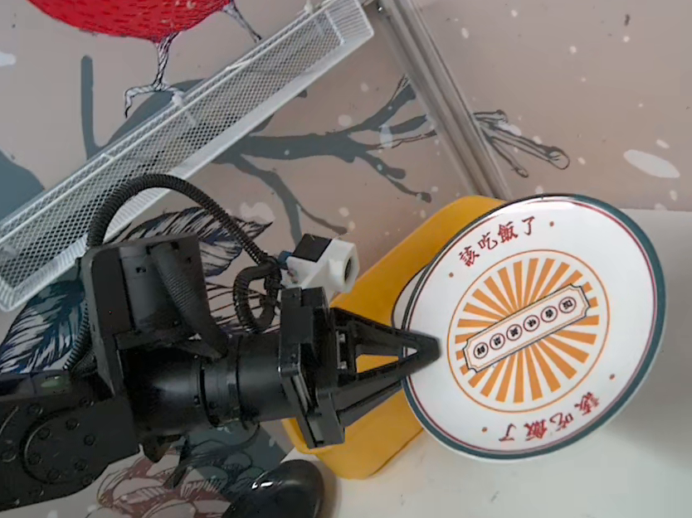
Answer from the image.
> Suppose a half-photo thumbnail must include the white sunburst plate seen at (x=532, y=330). Which half, left or right, should it show? Return JSON.
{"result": "right"}
> If a marble started at the white sunburst plate seen at (x=532, y=330) and rolled straight toward the left edge of the photo, would it cross the photo's centre line? Return JSON.
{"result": "yes"}
